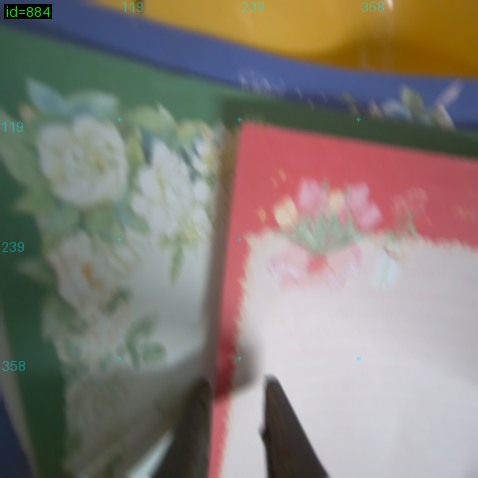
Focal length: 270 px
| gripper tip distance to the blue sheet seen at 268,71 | 9.6 centimeters |
